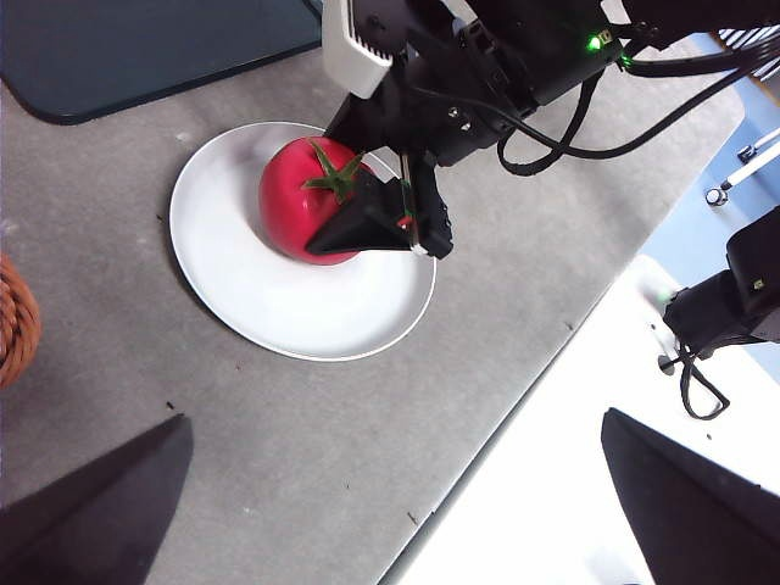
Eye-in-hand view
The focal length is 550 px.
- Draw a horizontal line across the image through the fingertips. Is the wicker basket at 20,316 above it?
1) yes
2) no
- 1)
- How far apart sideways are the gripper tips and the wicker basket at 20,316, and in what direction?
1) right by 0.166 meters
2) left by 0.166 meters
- 2)
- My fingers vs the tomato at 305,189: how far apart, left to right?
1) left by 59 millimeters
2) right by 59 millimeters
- 1)
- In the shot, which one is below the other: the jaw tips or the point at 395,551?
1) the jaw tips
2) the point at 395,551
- 2)
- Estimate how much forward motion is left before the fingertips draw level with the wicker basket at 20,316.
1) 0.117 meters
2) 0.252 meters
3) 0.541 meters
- 1)
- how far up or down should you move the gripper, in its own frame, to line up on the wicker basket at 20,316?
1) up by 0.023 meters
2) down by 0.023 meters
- 2)
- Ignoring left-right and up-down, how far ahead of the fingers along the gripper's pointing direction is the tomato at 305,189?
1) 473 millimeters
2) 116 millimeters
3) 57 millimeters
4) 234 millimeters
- 4)
